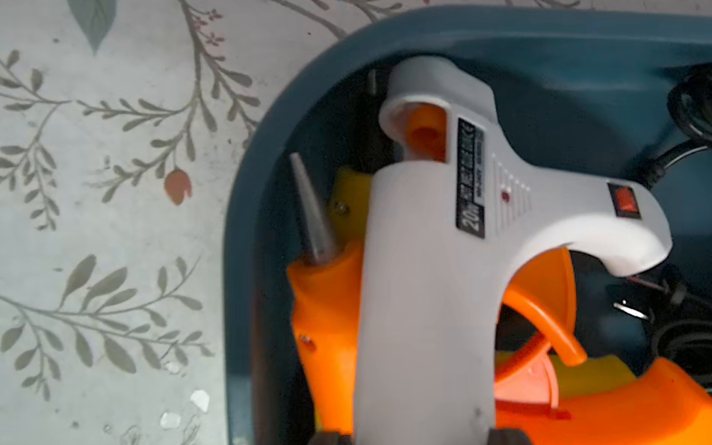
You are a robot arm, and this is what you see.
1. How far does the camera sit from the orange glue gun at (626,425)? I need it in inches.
5.4
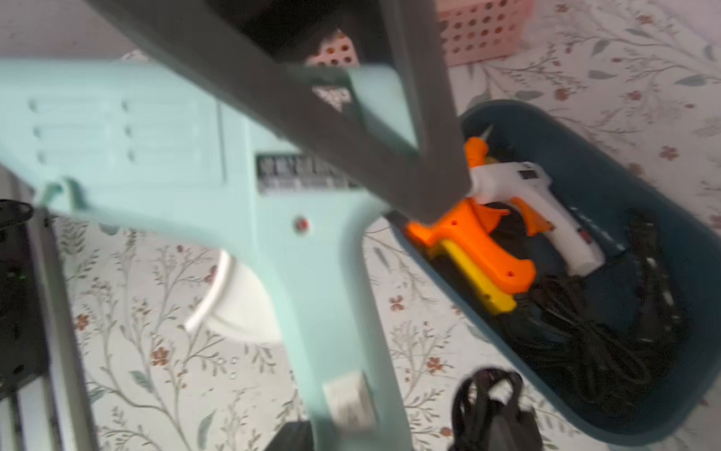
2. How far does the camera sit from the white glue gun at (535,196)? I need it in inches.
11.8
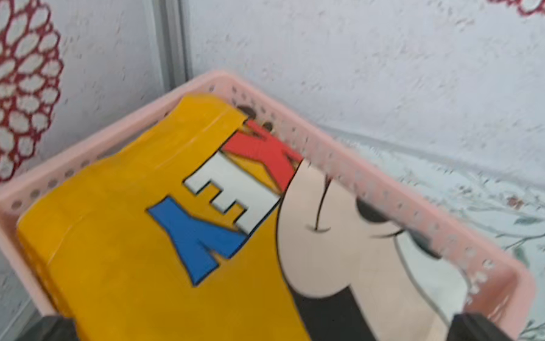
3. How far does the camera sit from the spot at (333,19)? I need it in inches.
16.8
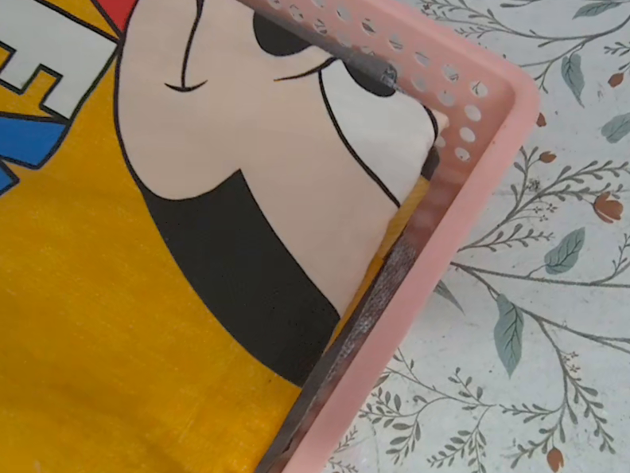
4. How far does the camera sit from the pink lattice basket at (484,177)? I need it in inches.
8.2
